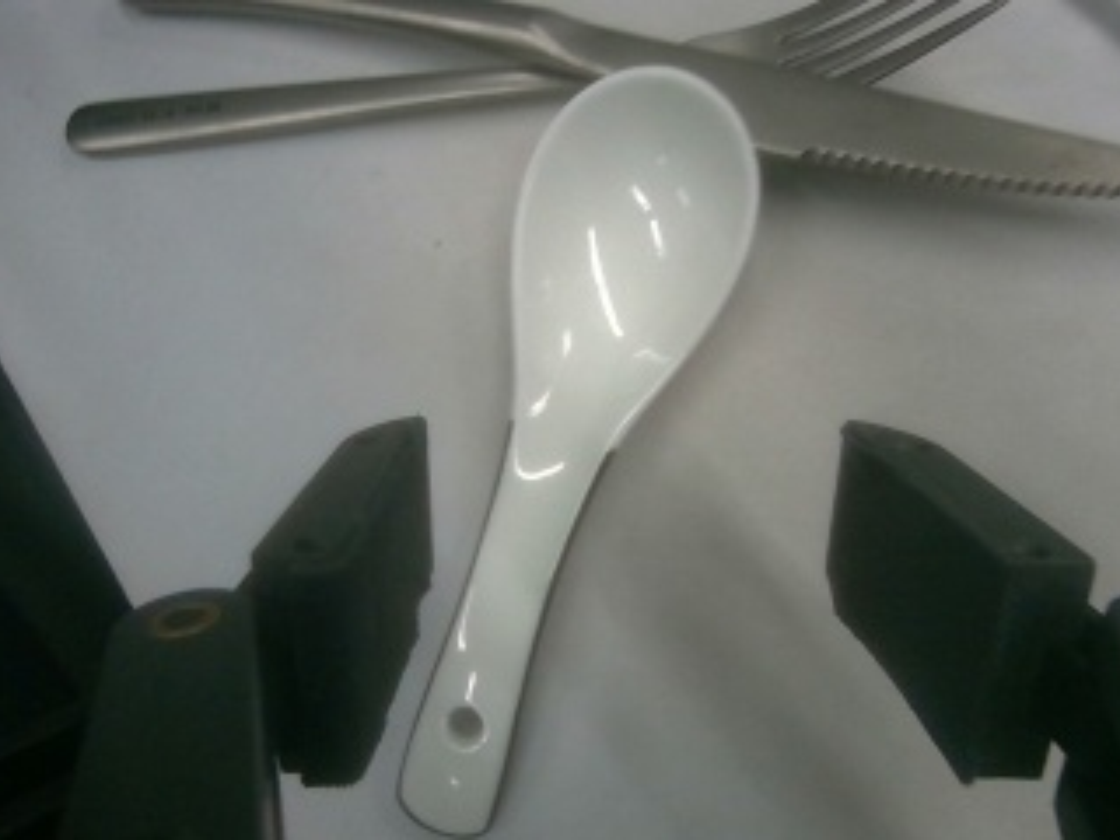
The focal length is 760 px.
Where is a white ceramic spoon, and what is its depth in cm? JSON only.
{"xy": [593, 330], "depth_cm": 13.7}
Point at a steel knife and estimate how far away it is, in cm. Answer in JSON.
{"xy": [957, 141], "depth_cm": 13.3}
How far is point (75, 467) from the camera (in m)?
0.152
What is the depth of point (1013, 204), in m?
0.144
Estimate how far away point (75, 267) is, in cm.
16.3
